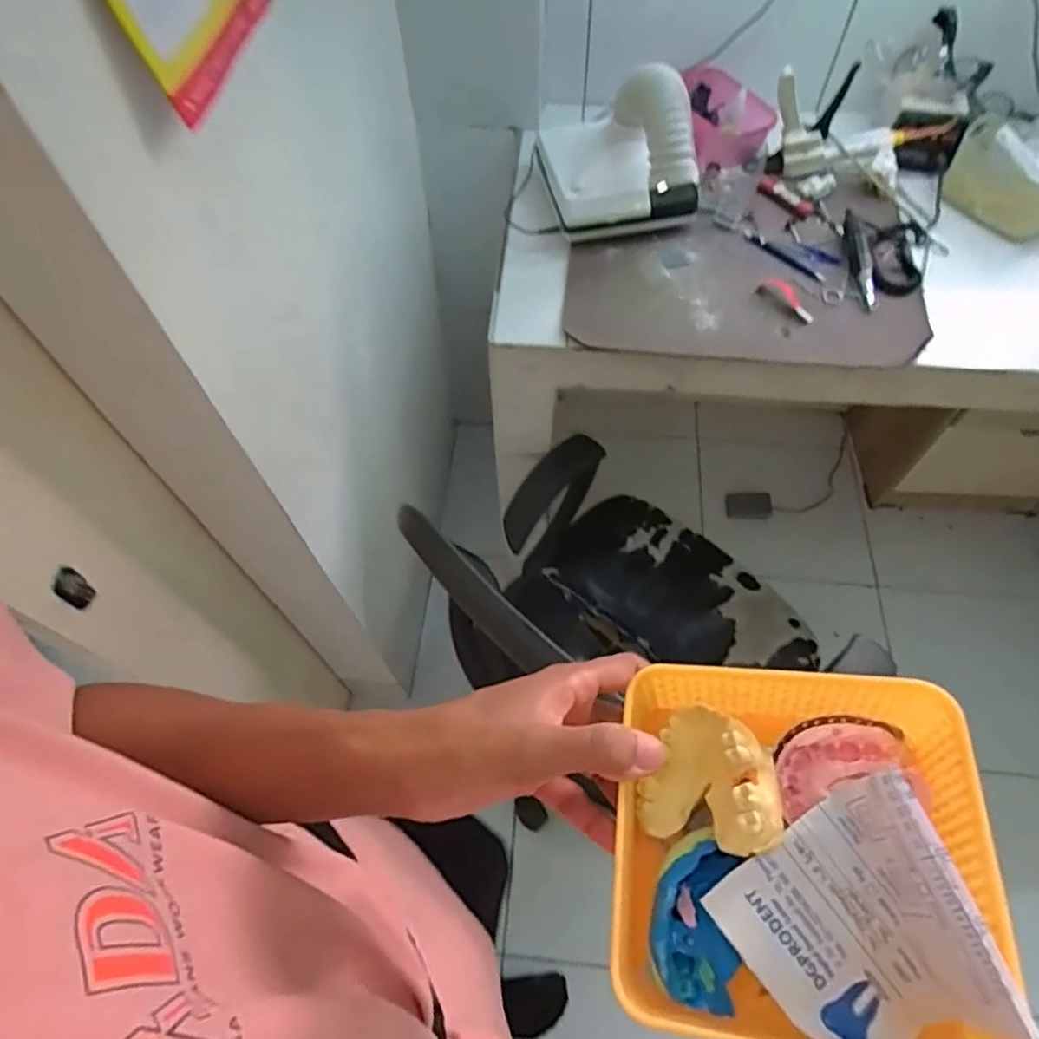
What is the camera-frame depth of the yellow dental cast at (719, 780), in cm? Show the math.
Edges: (723, 714), (723, 852)
Real size across the view ≈ 5.9 cm
Size in the image = 852 - 714 = 138 px
Focal length ≈ 640 px
Distance = focal length * real size / size in the image = 640 * 5.9 / 138 = 27.4 cm
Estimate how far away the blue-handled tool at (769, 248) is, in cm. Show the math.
Edges: (714, 220), (826, 283)
Real size across the view ≈ 18.5 cm
Size in the image = sqrt((826 - 714)^2 + (283 - 220)^2) = 129 px
Distance = focal length * real size / size in the image = 640 * 18.5 / 129 = 91.8 cm
